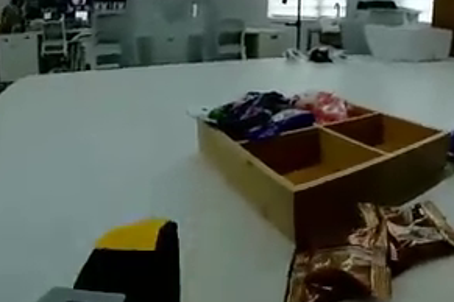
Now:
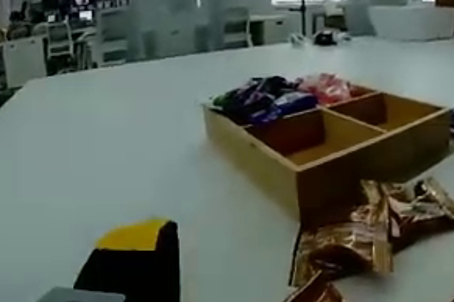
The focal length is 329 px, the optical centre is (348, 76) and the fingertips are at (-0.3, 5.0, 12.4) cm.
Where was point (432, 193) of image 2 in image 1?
[430, 217]
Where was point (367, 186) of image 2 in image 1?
[364, 208]
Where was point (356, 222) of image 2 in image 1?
[354, 245]
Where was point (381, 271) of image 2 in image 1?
[379, 296]
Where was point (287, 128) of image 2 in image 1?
[284, 146]
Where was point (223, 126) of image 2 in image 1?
[218, 140]
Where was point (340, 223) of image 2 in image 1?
[338, 246]
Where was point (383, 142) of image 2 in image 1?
[381, 164]
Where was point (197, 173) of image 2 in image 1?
[189, 186]
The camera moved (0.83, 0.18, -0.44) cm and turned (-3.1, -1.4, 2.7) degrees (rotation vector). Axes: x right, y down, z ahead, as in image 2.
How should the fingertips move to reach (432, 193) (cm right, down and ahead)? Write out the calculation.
In image 1: (430, 217)
Lens distortion: too large to triangulate
Estimated depth: about 24.9 cm
Right of the camera: about 6.9 cm
Down from the camera: about 9.5 cm
Offset = (right, down, depth) - fingertips = (6.9, 9.5, 24.9) - (-0.3, 5.0, 12.4) = (7.2, 4.5, 12.5) cm
Between the fingers? no
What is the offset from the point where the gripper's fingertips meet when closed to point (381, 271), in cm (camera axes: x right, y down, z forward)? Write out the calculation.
In image 1: (379, 296)
Lens distortion: too large to triangulate
Estimated depth: about 15.9 cm
Right of the camera: about 1.8 cm
Down from the camera: about 10.9 cm
Offset = (right, down, depth) - fingertips = (1.8, 10.9, 15.9) - (-0.3, 5.0, 12.4) = (2.1, 5.9, 3.5) cm
Between the fingers? no
